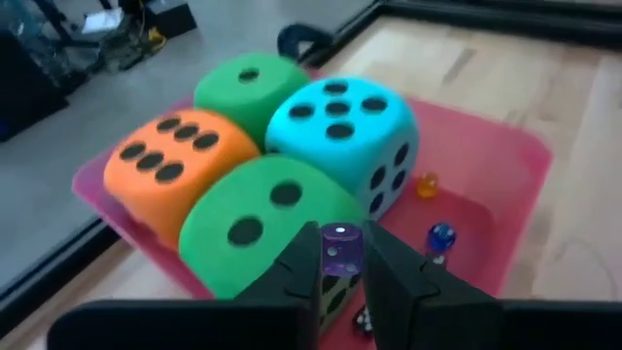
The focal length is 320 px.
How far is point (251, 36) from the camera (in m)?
2.538
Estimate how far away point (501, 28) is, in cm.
39.1
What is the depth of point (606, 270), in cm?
19.3
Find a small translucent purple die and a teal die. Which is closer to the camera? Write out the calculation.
Small translucent purple die: pixel (341, 250), depth: about 9.9 cm
Teal die: pixel (342, 131), depth: about 18.6 cm
Comparison: 9.9 < 18.6
Closer to the camera: small translucent purple die
